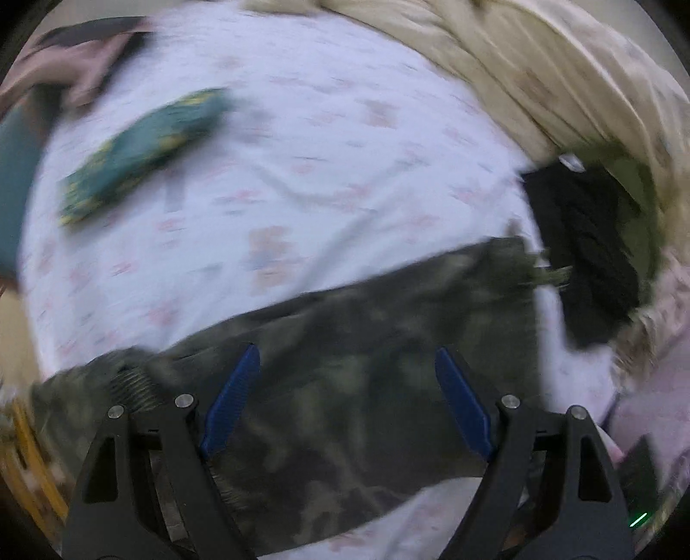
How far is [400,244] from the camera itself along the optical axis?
288 millimetres

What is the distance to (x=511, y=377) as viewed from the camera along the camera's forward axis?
0.243 m

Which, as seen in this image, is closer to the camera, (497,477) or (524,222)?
(497,477)

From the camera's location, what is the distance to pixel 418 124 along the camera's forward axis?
1.105 ft

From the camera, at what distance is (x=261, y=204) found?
29.5cm

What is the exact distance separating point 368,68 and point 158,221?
1.389 feet

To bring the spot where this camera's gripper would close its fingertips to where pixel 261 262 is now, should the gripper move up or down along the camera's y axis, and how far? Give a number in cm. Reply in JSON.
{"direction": "up", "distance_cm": 5.0}

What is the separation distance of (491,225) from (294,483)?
37.8 centimetres

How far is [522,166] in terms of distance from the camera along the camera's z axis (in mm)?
339

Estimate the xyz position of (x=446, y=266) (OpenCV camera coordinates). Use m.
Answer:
(0.106, -0.011, 0.268)

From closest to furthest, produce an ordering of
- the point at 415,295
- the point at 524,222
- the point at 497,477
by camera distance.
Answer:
the point at 497,477
the point at 415,295
the point at 524,222

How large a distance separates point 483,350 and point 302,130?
353mm

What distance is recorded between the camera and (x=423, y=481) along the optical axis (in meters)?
0.220

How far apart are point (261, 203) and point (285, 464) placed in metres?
0.289

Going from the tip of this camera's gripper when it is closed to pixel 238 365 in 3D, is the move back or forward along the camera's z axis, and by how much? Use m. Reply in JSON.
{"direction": "back", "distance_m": 0.038}

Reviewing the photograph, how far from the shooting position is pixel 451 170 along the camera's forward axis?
1.050 feet

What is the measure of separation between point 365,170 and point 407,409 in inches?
10.88

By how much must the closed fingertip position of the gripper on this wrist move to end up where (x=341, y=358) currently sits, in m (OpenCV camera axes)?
(-0.004, 0.042, 0.110)

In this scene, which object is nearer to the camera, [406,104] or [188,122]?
[188,122]

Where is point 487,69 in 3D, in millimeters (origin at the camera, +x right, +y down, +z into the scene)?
(261, -386, 326)

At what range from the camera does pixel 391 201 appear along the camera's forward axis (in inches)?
11.79

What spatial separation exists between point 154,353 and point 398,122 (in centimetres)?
44.1

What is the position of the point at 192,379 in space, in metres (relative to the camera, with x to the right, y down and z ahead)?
(-0.149, 0.100, 0.212)

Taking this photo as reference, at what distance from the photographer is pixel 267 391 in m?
0.222

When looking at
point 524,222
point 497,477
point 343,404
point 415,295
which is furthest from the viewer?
point 524,222

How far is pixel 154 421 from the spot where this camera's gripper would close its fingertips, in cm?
9.5
